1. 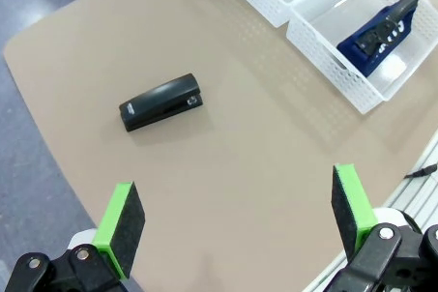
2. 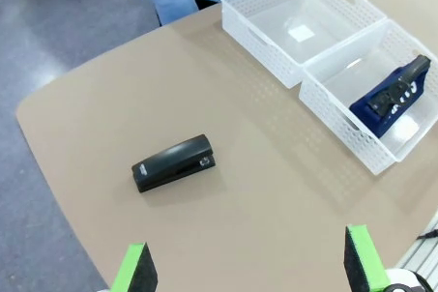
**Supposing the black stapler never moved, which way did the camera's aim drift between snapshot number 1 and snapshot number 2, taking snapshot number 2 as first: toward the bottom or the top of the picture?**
the bottom

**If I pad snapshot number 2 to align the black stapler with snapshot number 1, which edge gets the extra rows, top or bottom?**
bottom

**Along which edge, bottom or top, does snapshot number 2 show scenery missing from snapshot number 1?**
top

